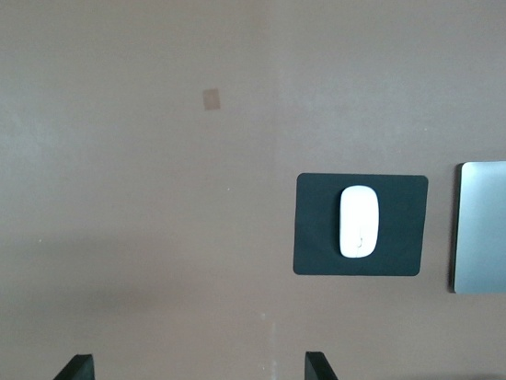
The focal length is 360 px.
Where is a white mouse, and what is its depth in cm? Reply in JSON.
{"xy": [359, 204], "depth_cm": 54.2}
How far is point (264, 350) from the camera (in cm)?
59.1
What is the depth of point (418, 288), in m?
0.578
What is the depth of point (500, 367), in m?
0.600
